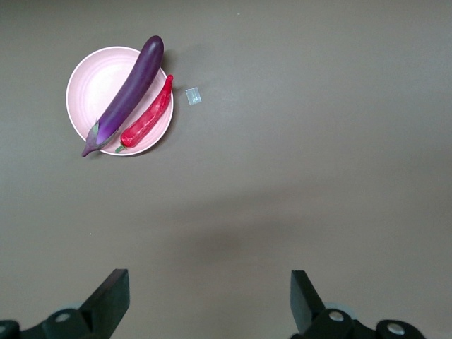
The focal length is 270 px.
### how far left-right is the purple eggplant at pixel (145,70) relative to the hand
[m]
About 0.131 meters to the left.

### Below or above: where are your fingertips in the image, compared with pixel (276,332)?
The fingertips appear above pixel (276,332) in the image.

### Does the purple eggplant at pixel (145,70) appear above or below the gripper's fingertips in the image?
In the image, the purple eggplant at pixel (145,70) is above the gripper's fingertips.

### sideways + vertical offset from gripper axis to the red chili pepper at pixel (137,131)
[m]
You'd move 0.158 meters to the left and 0.109 meters up.

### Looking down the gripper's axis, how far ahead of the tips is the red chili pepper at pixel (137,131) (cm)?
I'd say 35.1 centimeters.

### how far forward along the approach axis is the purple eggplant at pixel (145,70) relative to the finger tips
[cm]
Around 31.8 centimeters forward.

